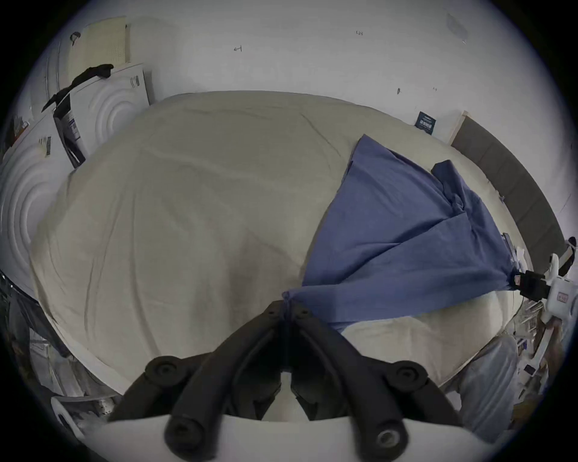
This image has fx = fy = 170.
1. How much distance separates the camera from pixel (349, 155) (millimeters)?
301
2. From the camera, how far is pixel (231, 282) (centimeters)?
14.8
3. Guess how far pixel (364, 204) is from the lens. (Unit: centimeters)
22.3
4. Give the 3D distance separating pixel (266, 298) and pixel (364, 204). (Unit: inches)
7.0
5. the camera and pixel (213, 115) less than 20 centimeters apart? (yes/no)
No.
